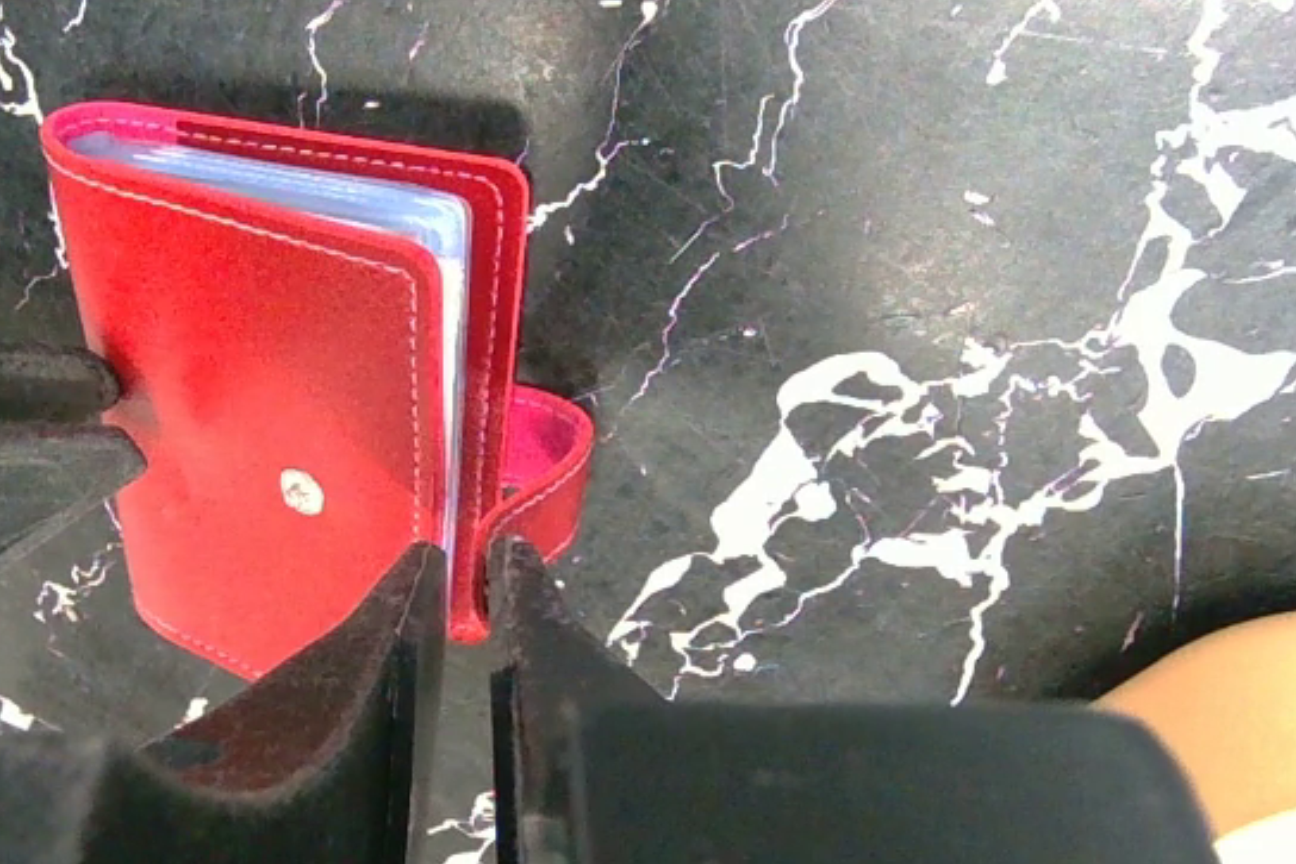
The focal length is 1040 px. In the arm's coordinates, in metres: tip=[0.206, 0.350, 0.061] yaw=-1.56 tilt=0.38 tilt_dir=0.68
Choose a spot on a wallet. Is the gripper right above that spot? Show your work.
Wallet: at (294, 258)
Going straight down, the gripper lands at: (498, 479)
Gap right in the picture ~ -0.027 m
Gap up in the picture ~ 0.038 m
Picture right, in the arm's axes = (cos(yaw), sin(yaw)) = (cos(-1.56), sin(-1.56)) = (0.011, -1.000)
Picture up, in the arm's axes = (-sin(yaw), cos(yaw)) = (1.000, 0.011)
Move = gap right * picture right + gap up * picture up = -0.027 * (0.011, -1.000) + 0.038 * (1.000, 0.011) = (0.038, 0.027) m
New position = tip + move = (0.206, 0.350) + (0.038, 0.027) = (0.244, 0.377) m
Length of the move = sqrt(0.038**2 + 0.027**2) = 0.047 m
Lined up (within 0.02 m)? 0.047 >= 0.02, so no
